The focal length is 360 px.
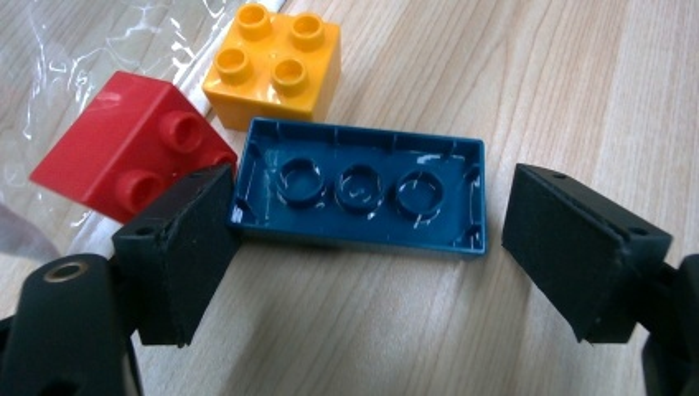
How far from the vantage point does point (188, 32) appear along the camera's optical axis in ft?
0.42

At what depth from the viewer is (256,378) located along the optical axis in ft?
0.29

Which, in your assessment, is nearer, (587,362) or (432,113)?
(587,362)

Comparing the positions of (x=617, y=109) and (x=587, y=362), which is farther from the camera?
(x=617, y=109)

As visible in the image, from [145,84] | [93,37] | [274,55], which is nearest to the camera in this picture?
[145,84]

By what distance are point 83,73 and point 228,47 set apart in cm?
6.4

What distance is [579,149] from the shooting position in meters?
0.11

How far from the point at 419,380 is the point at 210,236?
6.2cm

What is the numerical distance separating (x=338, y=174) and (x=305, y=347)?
1.80 inches

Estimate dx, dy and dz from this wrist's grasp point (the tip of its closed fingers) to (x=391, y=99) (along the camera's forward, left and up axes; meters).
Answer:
(0.011, -0.009, 0.028)

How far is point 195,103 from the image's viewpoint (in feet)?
0.39

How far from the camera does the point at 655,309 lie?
60 mm

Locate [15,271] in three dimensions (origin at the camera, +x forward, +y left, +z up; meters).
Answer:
(0.099, 0.093, -0.020)

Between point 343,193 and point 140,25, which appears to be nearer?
point 343,193

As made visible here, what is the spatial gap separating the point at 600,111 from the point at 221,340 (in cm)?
13.7

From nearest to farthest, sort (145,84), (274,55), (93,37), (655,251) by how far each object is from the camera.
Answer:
(655,251), (145,84), (274,55), (93,37)

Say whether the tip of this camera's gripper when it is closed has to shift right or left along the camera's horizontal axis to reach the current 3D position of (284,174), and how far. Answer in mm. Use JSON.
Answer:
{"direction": "left", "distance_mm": 23}

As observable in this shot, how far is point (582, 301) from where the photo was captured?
69 mm

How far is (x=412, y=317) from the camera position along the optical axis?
0.311ft

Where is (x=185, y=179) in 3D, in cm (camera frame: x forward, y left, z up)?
(8.0, 3.7, 0.4)

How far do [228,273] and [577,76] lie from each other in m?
0.13

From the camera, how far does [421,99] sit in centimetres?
11.9

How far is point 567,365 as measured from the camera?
0.09 metres

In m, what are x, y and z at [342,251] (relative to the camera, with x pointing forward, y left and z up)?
(0.101, 0.002, -0.015)

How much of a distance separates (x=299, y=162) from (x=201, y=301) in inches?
1.69

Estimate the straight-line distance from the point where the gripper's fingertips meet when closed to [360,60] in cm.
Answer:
4.7

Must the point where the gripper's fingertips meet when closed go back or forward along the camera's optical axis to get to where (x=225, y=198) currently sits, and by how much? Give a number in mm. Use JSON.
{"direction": "back", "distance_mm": 24}
